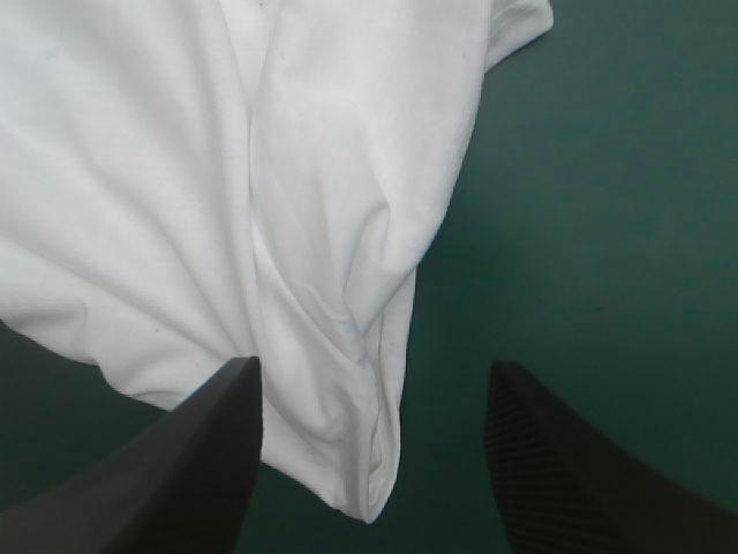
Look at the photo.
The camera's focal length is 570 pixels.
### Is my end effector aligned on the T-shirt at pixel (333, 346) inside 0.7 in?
No.

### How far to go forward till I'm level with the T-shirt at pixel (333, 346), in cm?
8.3 cm.

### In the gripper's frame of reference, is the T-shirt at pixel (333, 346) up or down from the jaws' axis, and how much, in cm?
3.6 cm down.

